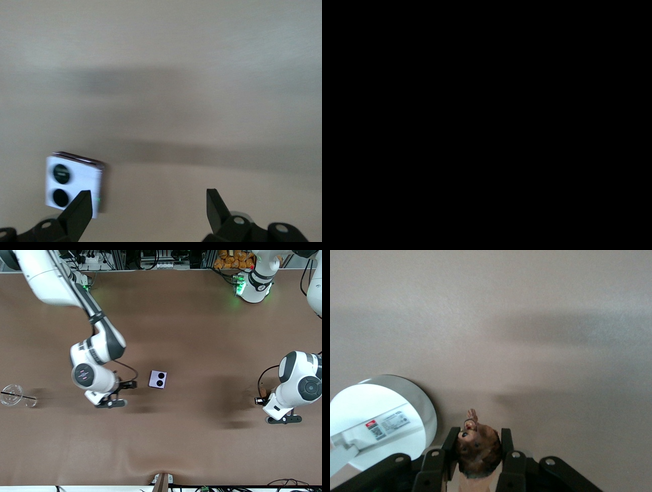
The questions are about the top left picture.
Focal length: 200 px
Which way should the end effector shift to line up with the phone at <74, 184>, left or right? Looks like left.
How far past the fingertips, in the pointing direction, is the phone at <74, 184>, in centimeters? 10.1 centimeters from the fingertips.
